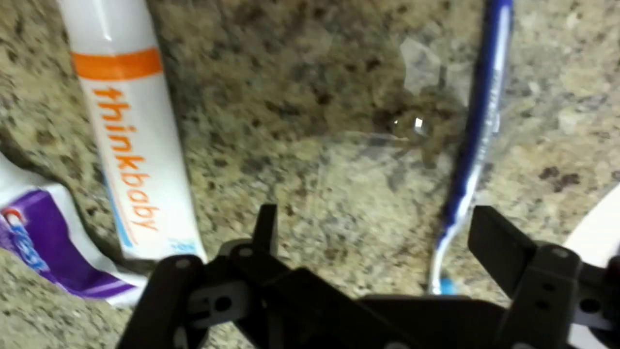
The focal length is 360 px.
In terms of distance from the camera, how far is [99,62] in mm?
153

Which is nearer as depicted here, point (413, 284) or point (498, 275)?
point (498, 275)

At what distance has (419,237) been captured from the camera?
0.707ft

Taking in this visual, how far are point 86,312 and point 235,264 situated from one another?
234 mm

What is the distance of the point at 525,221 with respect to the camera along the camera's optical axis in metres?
0.204

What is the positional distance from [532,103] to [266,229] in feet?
0.470

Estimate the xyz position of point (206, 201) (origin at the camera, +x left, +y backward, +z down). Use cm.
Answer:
(6.4, -21.7, 1.5)

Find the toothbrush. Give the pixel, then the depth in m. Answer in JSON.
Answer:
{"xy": [476, 141], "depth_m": 0.177}

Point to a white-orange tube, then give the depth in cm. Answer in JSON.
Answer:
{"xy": [130, 145], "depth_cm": 17.6}

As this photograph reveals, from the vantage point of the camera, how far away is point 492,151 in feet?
0.615

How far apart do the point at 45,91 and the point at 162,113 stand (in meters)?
0.075

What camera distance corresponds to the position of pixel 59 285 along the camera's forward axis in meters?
0.210

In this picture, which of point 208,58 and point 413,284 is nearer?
point 208,58

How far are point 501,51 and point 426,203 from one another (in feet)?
0.285

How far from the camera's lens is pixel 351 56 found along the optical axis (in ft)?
0.563

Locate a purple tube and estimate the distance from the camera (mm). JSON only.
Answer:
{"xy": [53, 242], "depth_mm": 212}

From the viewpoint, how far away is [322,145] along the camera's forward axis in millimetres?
194

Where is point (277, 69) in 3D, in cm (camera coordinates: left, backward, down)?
(1.6, -17.7, -5.3)

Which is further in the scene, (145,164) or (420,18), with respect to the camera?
(145,164)

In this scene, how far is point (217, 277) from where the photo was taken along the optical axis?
111 millimetres
